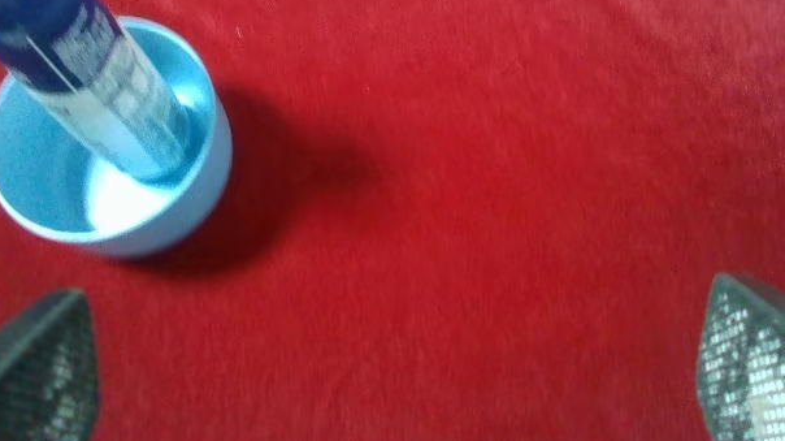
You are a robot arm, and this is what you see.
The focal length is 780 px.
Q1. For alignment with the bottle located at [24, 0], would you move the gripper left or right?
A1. left

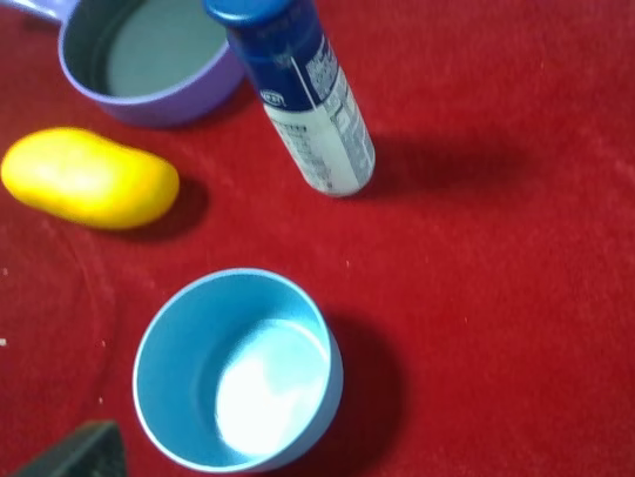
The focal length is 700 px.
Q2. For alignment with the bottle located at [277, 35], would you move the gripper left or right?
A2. left

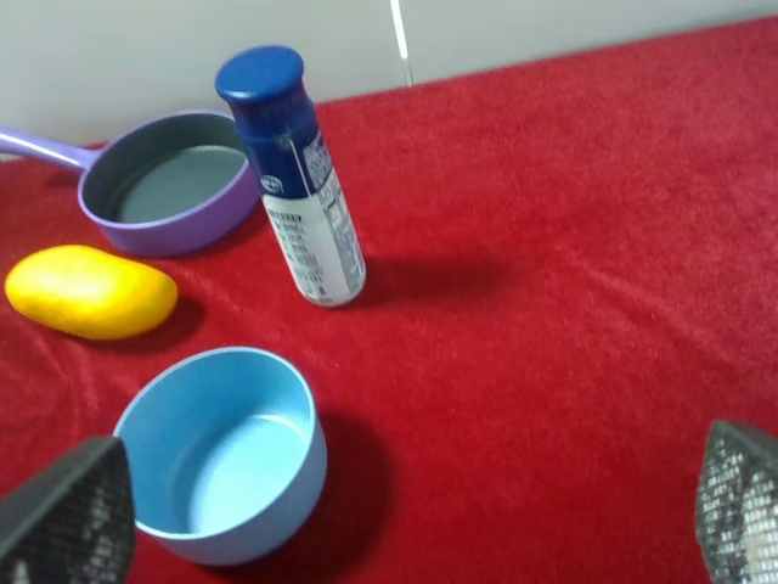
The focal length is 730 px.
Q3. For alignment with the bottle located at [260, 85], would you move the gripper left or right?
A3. left

